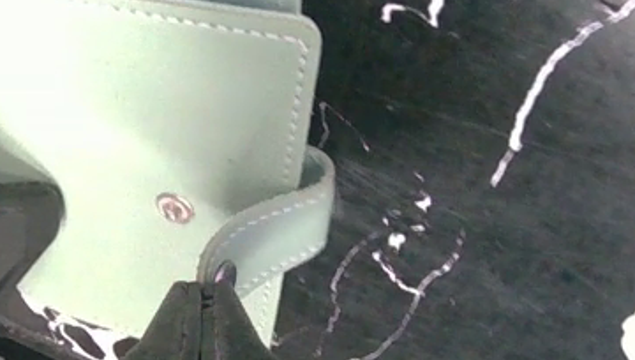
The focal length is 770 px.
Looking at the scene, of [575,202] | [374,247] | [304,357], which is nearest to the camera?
[575,202]

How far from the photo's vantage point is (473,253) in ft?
0.593

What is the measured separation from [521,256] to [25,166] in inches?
4.54

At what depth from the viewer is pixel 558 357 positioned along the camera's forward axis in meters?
0.197

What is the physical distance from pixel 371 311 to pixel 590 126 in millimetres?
74

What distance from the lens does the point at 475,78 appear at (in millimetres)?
153

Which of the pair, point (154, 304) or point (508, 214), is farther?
point (154, 304)

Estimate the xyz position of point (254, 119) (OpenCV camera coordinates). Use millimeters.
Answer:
(-13, -12, 150)

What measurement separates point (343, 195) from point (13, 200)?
0.245ft

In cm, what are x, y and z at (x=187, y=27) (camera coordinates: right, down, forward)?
(-2.4, -2.8, 13.9)

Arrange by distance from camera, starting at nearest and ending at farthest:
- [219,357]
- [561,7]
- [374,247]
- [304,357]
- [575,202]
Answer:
[219,357] → [561,7] → [575,202] → [374,247] → [304,357]

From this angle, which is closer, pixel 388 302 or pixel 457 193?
pixel 457 193

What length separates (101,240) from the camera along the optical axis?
18.3 centimetres

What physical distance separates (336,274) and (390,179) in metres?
0.035

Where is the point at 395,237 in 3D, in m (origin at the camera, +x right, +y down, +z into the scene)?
(0.018, 0.013, 0.182)

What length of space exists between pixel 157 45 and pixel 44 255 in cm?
7.8

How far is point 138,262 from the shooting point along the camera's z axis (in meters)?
0.185

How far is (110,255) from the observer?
0.610 ft

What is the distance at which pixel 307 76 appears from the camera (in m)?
0.142

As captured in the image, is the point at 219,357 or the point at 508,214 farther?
the point at 508,214

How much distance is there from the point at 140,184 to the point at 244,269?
35 millimetres

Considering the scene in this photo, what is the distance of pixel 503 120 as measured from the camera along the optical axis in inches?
6.19

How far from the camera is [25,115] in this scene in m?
0.162
